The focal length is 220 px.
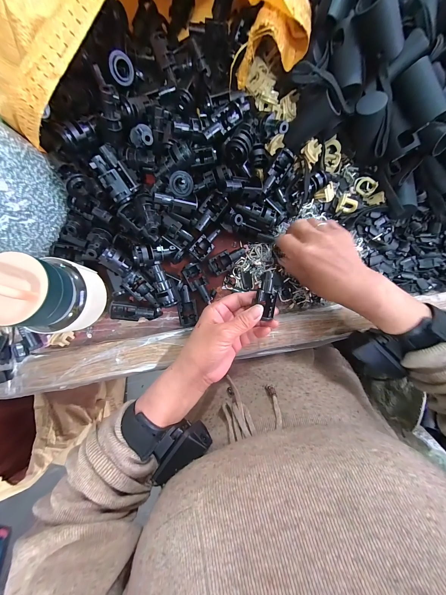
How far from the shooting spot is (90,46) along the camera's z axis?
0.911 feet

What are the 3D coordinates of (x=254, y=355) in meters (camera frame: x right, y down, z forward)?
(0.042, 0.078, 0.292)

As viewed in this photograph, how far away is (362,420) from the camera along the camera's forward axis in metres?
0.245

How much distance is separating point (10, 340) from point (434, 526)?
406 millimetres

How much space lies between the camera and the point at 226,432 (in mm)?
237

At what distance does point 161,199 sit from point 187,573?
31.2 cm

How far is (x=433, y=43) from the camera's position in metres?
0.232

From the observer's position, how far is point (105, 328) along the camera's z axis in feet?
0.935

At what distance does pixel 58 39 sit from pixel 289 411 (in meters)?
0.400

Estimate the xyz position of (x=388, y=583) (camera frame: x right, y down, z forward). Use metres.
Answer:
(0.089, 0.154, 0.116)

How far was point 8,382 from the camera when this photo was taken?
255 mm

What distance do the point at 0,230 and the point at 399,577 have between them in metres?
0.397

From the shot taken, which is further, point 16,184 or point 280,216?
point 280,216

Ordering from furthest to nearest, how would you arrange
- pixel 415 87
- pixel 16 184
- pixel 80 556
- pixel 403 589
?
pixel 415 87
pixel 16 184
pixel 80 556
pixel 403 589

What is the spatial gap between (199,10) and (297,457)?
559 mm

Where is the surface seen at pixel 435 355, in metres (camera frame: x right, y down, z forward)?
(0.214, 0.058, 0.217)

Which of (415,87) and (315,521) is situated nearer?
(315,521)

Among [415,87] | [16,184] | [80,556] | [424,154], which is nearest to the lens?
[80,556]

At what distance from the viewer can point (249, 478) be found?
0.531 feet

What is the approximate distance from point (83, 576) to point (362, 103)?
0.521 metres

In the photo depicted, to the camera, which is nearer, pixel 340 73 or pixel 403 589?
pixel 403 589

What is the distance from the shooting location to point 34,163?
0.220 meters

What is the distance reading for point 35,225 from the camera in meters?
0.230
